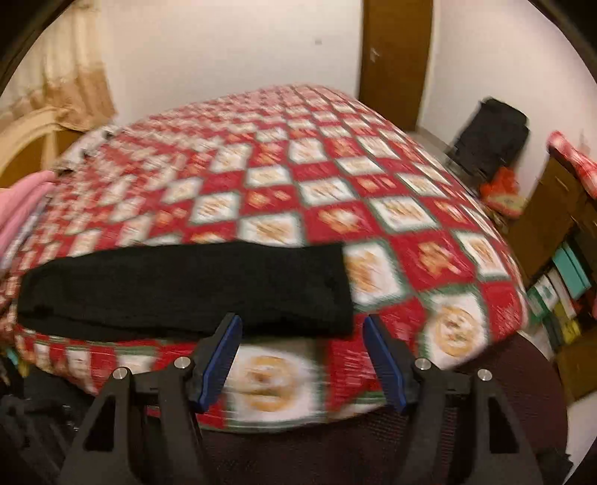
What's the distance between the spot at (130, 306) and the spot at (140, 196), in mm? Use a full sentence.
The direct distance between the spot at (130, 306) and the spot at (140, 196) works out to 343 mm.
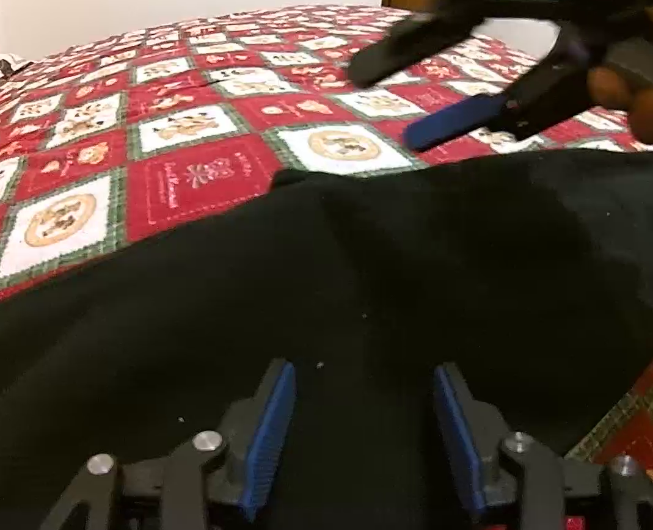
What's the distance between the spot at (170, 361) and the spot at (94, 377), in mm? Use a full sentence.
The direct distance between the spot at (170, 361) and the spot at (94, 377) works out to 30 mm.
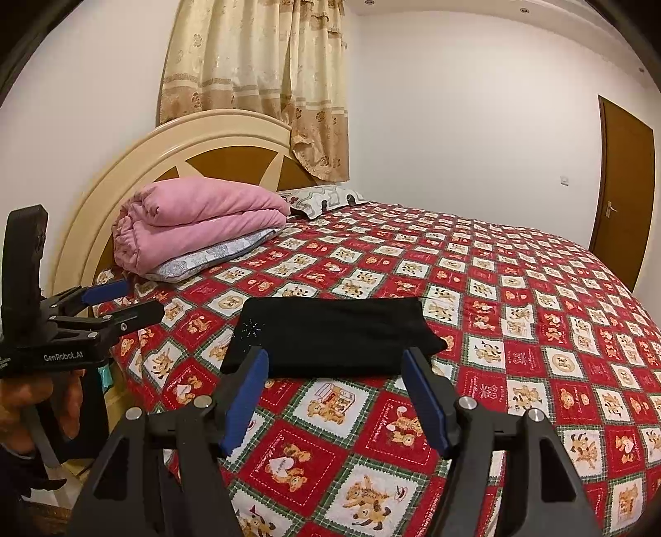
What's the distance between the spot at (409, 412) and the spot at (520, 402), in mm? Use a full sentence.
The direct distance between the spot at (409, 412) and the spot at (520, 402) works out to 175 mm.
